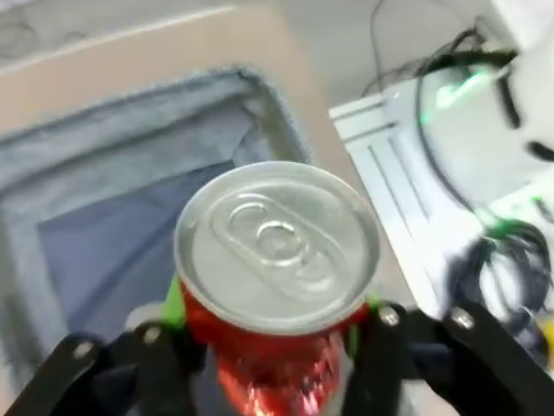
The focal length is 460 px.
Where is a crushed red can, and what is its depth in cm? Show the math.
Pixel: (277, 240)
Edges: (187, 311), (373, 273)
Apparent size = √((373 − 187)² + (311 − 273)²) = 190 px
Actual size ≈ 4.7 cm
Depth = focal length × actual size / apparent size = 460 × 4.7 / 190 = 11.4 cm
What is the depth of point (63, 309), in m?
0.30
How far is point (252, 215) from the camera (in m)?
0.12
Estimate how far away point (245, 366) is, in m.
0.12
